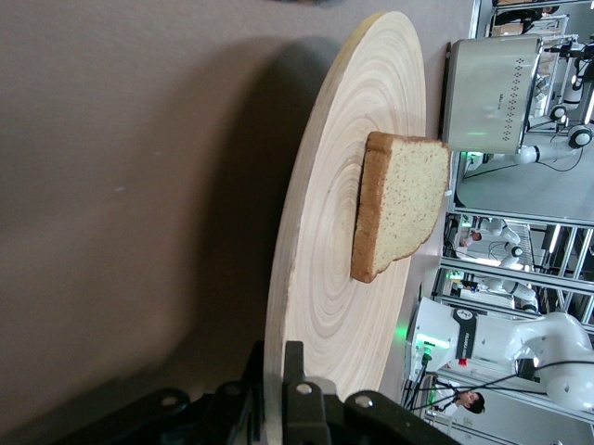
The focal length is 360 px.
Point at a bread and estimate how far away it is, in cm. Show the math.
Pixel: (405, 175)
Endpoints: (394, 260), (410, 136)
Size in pixels = √((410 − 394)² + (260 − 136)²) = 125 px
Real size ≈ 8.8 cm
Distance from the camera = focal length × real size ÷ size in pixels = 360 × 8.8 ÷ 125 = 25.3 cm
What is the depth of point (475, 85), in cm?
78.7
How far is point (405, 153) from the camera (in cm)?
22.1
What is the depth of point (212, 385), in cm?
16.5
